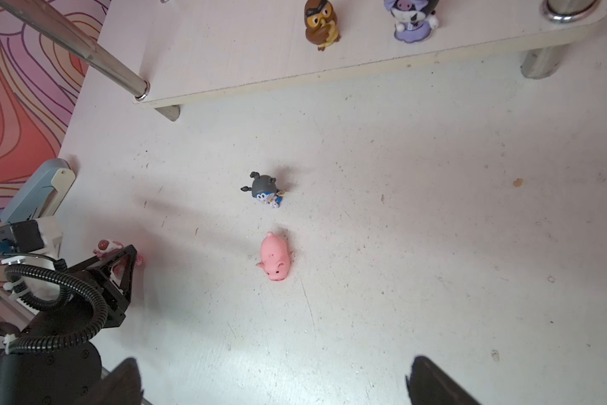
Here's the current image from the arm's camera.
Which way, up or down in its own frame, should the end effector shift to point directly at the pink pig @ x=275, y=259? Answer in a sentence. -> In the gripper frame, the vertical direction toward the pink pig @ x=275, y=259 is down.
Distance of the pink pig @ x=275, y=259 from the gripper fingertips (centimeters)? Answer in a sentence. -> The pink pig @ x=275, y=259 lies roughly 22.0 cm from the fingertips.
